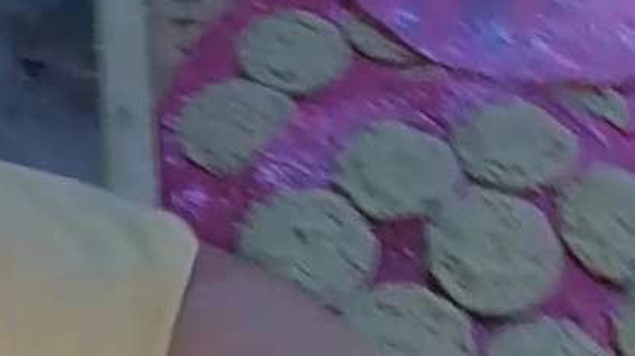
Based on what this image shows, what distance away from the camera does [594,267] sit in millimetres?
530

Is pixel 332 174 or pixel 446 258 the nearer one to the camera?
pixel 446 258

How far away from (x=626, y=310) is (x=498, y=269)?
0.078m

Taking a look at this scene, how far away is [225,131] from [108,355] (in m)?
0.296

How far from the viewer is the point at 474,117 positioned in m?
0.604

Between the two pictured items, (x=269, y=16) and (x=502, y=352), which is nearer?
(x=502, y=352)

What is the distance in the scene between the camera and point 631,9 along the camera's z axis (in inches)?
27.17

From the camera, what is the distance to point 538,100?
2.045 feet

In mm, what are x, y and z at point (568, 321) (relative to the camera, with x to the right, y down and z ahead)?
(146, 83, 505)

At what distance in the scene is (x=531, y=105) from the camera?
1.996ft

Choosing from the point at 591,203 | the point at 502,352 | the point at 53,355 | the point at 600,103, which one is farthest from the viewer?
the point at 600,103

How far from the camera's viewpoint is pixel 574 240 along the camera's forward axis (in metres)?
0.539

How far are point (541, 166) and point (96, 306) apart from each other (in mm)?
336

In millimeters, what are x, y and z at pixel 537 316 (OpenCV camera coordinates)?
(128, 81, 506)

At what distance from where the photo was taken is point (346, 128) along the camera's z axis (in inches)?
23.34

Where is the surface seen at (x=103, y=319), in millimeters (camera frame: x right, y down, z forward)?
(-74, 49, 317)

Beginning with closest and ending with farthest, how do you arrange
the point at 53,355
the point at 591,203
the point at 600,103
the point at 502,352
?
the point at 53,355 → the point at 502,352 → the point at 591,203 → the point at 600,103

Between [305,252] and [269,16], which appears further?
[269,16]

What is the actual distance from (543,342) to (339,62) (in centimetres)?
25.9

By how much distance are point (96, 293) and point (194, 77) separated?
0.336m

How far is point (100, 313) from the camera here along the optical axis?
0.316 meters

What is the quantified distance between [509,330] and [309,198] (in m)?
0.144

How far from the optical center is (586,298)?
51.7cm
